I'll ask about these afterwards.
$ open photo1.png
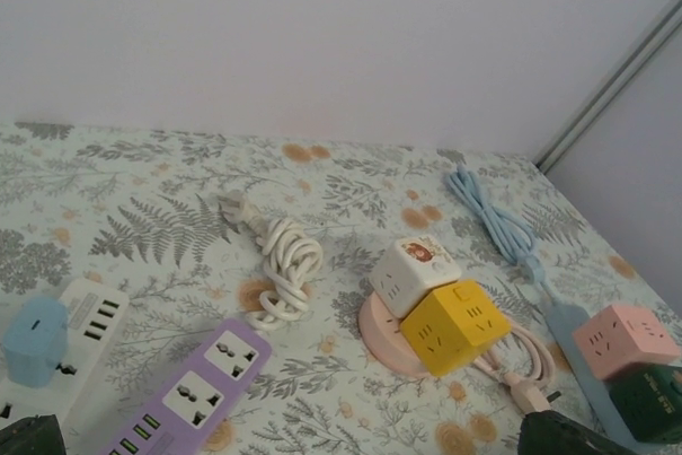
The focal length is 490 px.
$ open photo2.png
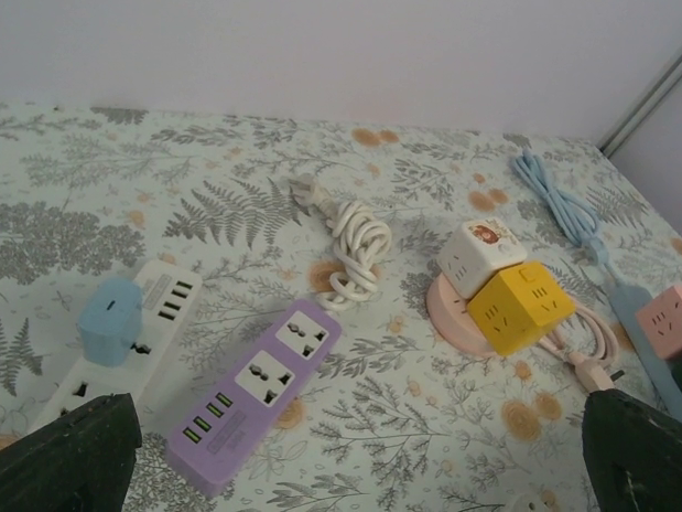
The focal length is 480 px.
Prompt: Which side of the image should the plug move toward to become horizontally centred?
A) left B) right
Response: B

